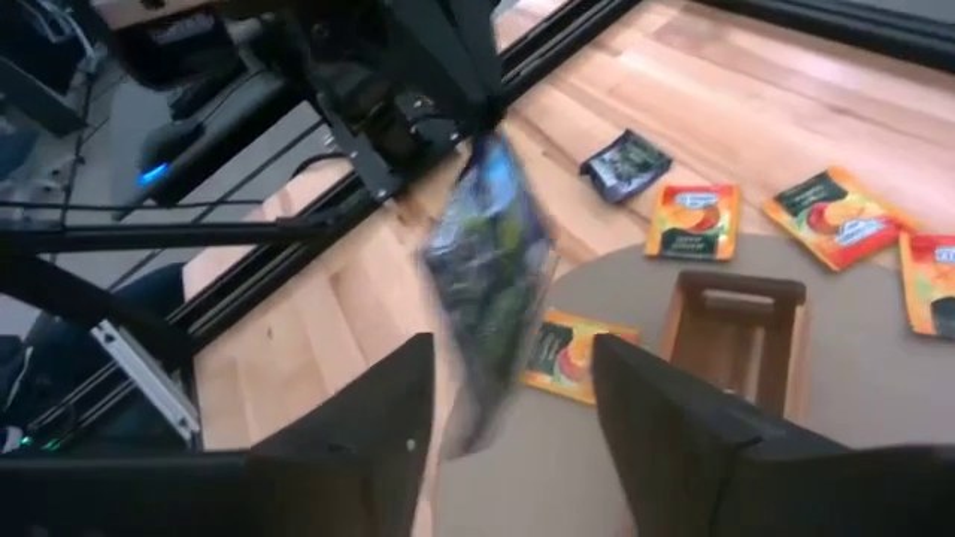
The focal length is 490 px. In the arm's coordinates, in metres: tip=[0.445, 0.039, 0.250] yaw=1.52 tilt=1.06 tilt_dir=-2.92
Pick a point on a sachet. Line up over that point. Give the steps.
Sachet: pixel (485, 276)
Spot straight below the gripper: (672, 527)
Offset right in the picture ~ -0.006 m
Offset up in the picture ~ 0.019 m
Picture right, in the arm's axes = (cos(yaw), sin(yaw)) = (cos(1.52), sin(1.52)) = (0.051, 0.999)
Picture up, in the arm's axes = (-sin(yaw), cos(yaw)) = (-0.999, 0.051)
Move = offset right * picture right + offset up * picture up = -0.006 * (0.051, 0.999) + 0.019 * (-0.999, 0.051) = (-0.019, -0.005) m
Goal = tip + move = (0.445, 0.039) + (-0.019, -0.005) = (0.426, 0.034) m
Length of the move = sqrt((-0.019)**2 + (-0.005)**2) = 0.01965 m
Already lined up (within 0.02 m)? 0.01965 < 0.02, so yes
